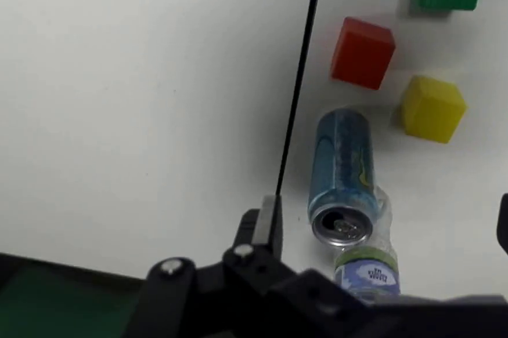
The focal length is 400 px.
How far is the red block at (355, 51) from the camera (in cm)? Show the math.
Real span ≈ 5.5 cm
Edges: (335, 45), (389, 63)
Span in the image = √((389 − 335)² + (63 − 45)²) = 57 px
Depth = focal length × real span ÷ span in the image = 400 × 5.5 ÷ 57 = 38.6 cm
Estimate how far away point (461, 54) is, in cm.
42.3
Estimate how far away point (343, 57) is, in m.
0.382
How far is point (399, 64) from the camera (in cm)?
43.4
